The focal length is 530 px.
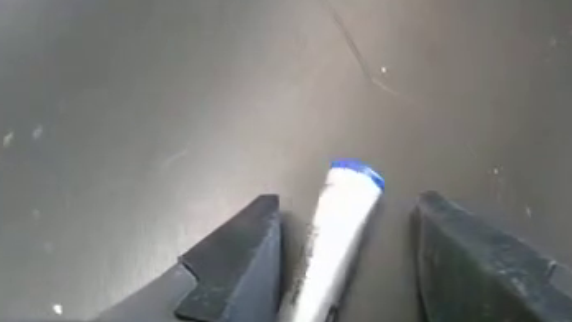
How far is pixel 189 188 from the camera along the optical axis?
0.266 feet

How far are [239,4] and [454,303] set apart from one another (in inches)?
2.32

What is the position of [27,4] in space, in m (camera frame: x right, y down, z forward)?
(-0.048, -0.029, 0.098)

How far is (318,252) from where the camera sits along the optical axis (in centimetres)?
7.0

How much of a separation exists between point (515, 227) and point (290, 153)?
0.03m

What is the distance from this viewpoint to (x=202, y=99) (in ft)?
0.29

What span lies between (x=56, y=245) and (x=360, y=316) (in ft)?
0.15

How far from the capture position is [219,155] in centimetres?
8.4

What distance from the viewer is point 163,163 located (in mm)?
82

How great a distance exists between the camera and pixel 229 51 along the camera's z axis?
89mm

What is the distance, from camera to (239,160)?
0.08 meters

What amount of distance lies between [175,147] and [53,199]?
0.02 m

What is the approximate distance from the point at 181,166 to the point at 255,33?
0.03 m

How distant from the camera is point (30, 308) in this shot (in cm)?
8.0

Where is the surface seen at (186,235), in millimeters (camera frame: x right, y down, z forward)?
(-14, 11, 79)

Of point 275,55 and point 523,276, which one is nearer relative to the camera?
point 523,276

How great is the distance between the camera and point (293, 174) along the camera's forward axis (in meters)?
0.08

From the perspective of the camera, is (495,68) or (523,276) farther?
(495,68)

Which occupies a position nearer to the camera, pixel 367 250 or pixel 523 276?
pixel 523 276

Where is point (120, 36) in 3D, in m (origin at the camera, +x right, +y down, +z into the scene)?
(-0.029, -0.022, 0.093)

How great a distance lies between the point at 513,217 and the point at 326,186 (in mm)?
27
